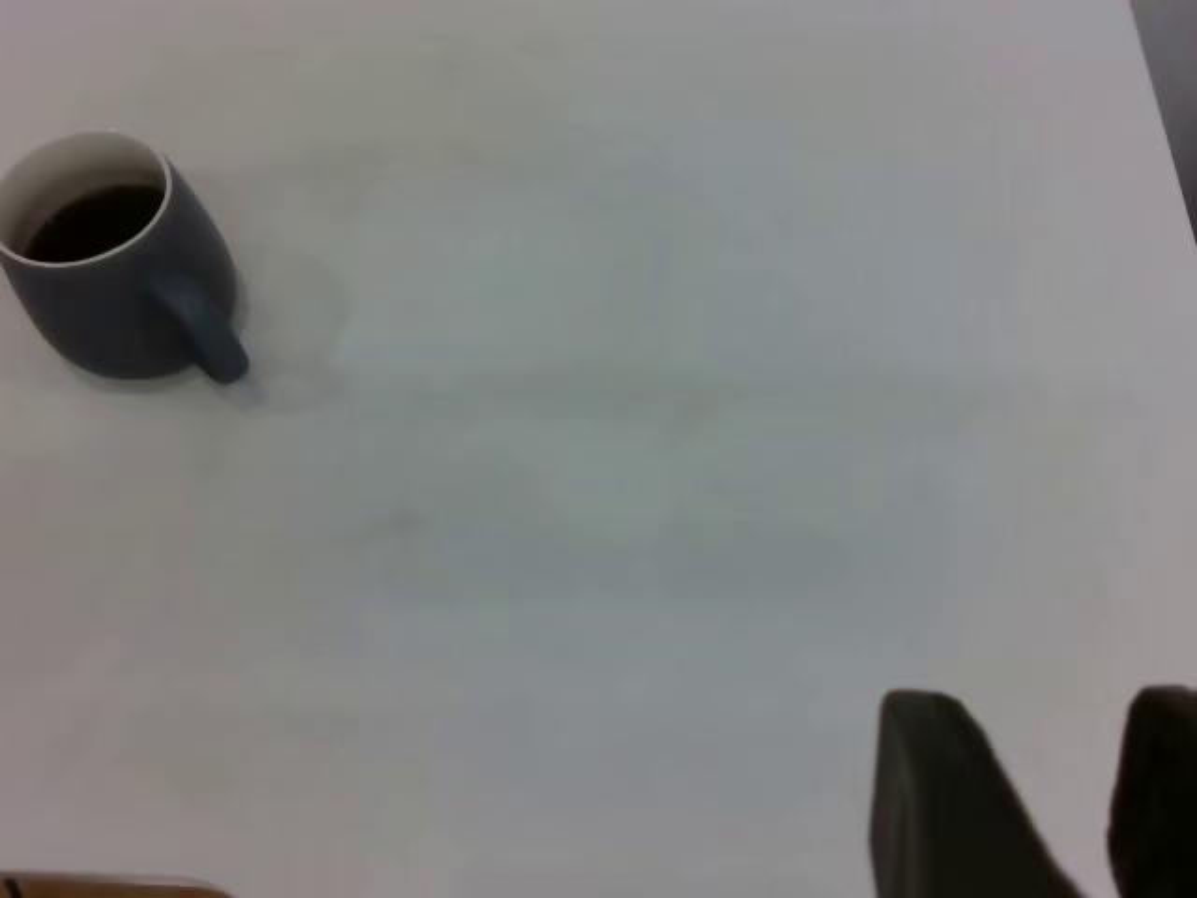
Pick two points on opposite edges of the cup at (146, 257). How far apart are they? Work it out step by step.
Actual size ≈ 9.2 cm
Opposite edges: (36, 325), (210, 219)
Size in pixels = √((210 - 36)² + (325 - 219)²) = 204 px
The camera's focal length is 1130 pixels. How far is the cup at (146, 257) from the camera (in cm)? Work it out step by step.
Distance from the camera = focal length · actual size / size in pixels = 1130 · 9.2 / 204 = 51.0 cm
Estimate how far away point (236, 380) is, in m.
0.55
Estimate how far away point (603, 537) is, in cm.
51.6
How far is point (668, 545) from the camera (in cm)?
51.5
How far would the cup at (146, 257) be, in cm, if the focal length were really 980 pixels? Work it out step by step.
Distance from the camera = focal length · actual size / size in pixels = 980 · 9.2 / 204 = 44.2 cm
